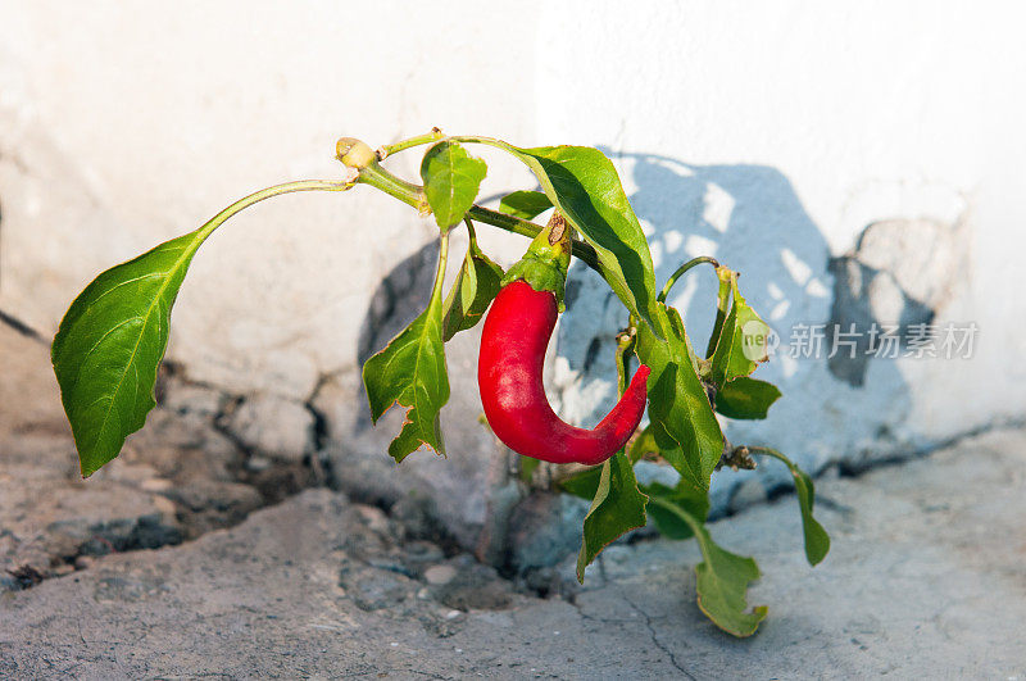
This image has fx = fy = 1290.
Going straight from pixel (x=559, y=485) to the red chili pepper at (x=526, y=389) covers 4.5 in.
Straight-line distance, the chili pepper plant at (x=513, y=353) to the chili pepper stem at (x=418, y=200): 1.8 in.
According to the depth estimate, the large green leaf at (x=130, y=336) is 13.2 in from the camera.
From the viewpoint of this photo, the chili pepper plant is 12.8 in away.
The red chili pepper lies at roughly 12.9 in from the camera.
